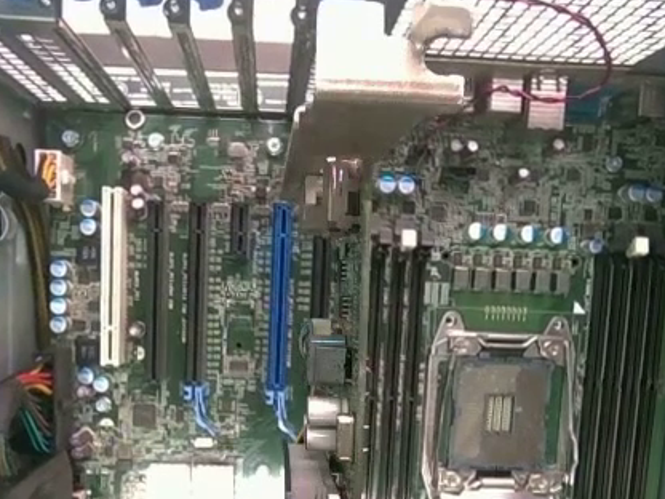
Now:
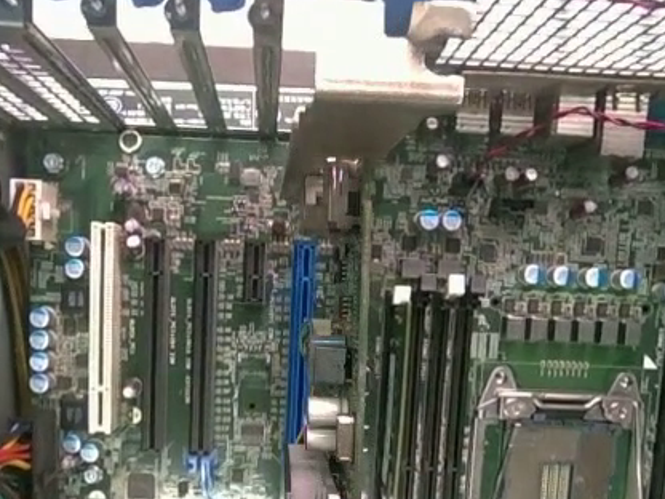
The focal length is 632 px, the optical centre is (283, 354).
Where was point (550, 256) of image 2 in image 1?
[492, 217]
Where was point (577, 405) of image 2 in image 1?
[517, 344]
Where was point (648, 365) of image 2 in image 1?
[577, 310]
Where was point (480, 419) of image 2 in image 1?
[433, 356]
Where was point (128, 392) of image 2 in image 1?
[134, 332]
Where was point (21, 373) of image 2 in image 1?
[42, 315]
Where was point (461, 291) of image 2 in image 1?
[413, 244]
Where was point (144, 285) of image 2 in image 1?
[147, 241]
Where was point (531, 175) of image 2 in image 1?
[473, 146]
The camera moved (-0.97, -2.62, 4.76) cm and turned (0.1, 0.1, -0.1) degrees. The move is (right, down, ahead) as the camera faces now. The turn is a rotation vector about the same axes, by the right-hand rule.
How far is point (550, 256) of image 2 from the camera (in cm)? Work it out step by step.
Match in image 1: (492, 217)
Lens distortion: small
Corrected for the turn = (492, 217) rotated by (-0.1, -0.1, 0.1) degrees = (491, 219)
Parallax in x = 491 - 550 = -59 px
Pixels from centre = 491 - 283 = 208 px
Depth = (focal length × move right - pixels from centre × move ahead) / parallax = (632 × (-0.97) - 208 × 4.76) / (-59) = (-613.04 - 990.08) / (-59) = -1603.12 / (-59) = 27.2 cm
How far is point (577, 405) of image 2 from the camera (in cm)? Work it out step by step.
Match in image 1: (517, 344)
Lens distortion: small
Corrected for the turn = (517, 344) rotated by (-0.1, -0.1, 0.1) degrees = (516, 346)
Parallax in x = 516 - 577 = -61 px
Pixels from centre = 516 - 283 = 233 px
Depth = (focal length × move right - pixels from centre × move ahead) / parallax = (632 × (-0.97) - 233 × 4.76) / (-61) = (-613.04 - 1109.08) / (-61) = -1722.12 / (-61) = 28.2 cm
